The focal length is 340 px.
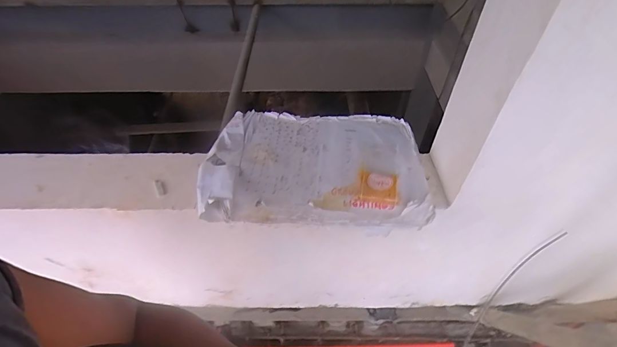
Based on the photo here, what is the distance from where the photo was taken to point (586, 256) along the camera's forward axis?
2.886ft

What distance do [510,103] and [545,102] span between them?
0.05m

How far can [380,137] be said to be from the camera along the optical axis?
82.0 cm

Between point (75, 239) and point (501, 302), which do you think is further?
point (501, 302)

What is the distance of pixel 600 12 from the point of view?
0.40 metres

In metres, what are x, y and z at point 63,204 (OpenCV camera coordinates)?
(-0.515, 0.064, 0.718)

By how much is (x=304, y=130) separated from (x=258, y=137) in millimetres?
116

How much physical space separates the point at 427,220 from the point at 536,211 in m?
0.25

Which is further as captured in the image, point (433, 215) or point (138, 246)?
point (138, 246)

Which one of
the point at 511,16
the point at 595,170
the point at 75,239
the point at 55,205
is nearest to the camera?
the point at 511,16

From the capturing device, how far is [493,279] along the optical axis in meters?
0.98

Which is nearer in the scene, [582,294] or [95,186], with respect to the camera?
[95,186]

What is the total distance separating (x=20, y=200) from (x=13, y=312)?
0.70 metres

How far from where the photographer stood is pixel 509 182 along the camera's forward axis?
2.093ft

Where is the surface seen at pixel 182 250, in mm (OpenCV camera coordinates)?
(-314, 193, 855)

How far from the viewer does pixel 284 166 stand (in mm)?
761

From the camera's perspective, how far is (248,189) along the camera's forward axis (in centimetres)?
71.1

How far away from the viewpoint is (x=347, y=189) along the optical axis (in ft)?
2.31

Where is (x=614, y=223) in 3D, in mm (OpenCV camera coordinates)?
(672, 110, 749)

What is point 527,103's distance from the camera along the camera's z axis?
502 millimetres

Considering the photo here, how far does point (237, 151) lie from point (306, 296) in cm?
53.9

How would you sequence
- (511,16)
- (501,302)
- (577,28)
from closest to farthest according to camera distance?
(577,28)
(511,16)
(501,302)

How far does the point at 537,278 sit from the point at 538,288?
0.262ft
